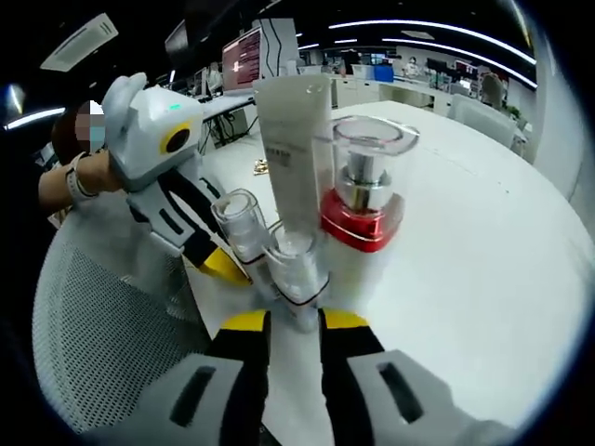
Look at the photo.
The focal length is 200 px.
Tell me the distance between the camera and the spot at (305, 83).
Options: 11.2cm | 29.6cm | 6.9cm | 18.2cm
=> 6.9cm
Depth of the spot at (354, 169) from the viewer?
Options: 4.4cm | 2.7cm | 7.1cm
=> 7.1cm
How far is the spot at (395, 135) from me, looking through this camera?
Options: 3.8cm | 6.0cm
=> 6.0cm
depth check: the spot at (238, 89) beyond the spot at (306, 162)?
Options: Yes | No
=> Yes
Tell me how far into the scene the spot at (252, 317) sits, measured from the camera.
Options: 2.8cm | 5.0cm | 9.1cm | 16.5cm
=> 9.1cm
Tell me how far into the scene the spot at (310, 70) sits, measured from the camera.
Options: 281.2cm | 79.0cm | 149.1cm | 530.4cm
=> 281.2cm
